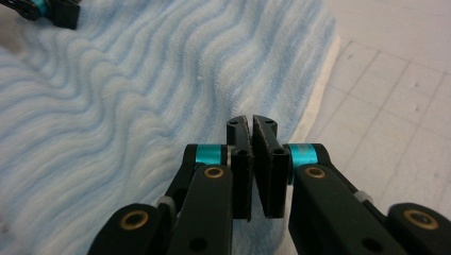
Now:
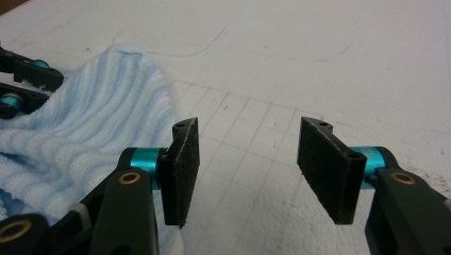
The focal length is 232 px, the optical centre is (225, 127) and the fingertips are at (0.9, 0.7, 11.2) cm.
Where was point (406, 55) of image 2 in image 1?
out of view
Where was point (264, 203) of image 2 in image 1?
[409, 170]
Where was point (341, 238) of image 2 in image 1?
out of view
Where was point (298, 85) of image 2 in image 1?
[446, 46]
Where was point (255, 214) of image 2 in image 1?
[399, 179]
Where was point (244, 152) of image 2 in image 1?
[378, 109]
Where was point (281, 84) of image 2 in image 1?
[422, 42]
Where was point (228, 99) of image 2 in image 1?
[351, 47]
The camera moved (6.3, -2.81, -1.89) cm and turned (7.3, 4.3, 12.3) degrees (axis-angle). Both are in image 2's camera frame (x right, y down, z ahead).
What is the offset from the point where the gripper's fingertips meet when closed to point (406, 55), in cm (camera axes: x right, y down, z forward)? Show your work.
Match in image 1: out of view, so can't triangulate
Depth by eye ≈ 19.1 cm
Right of the camera ≈ 15.1 cm
Down from the camera ≈ -6.0 cm
Offset = (right, down, depth) - fingertips = (15.1, -6.0, 19.1) - (0.9, 0.7, 11.2) = (14.2, -6.7, 7.9) cm
Between the fingers? no
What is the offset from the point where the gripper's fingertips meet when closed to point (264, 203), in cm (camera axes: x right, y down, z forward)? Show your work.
Match in image 1: (409, 170)
Lens distortion: small
Corrected for the turn = (409, 170) rotated by (-7.3, -4.3, -12.3) degrees = (393, 160)
Parallax in x = 393 - 264 = 129 px
Pixels from centre = 393 - 225 = 168 px
Depth = (focal length × move right - pixels from centre × move ahead) / parallax = (232 × 6.3 - 168 × (-1.89)) / 129 = (1461.6 - (-317.52)) / 129 = 1779.12 / 129 = 13.8 cm
Right of the camera = (x - centre x) × depth / focal length = (264 - 225) × 13.8 / 232 = 2.3 cm
Down from the camera = (y - centre y) × depth / focal length = (203 - 127) × 13.8 / 232 = 4.5 cm
Offset = (right, down, depth) - fingertips = (2.3, 4.5, 13.8) - (0.9, 0.7, 11.2) = (1.4, 3.8, 2.6) cm
Between the fingers? no
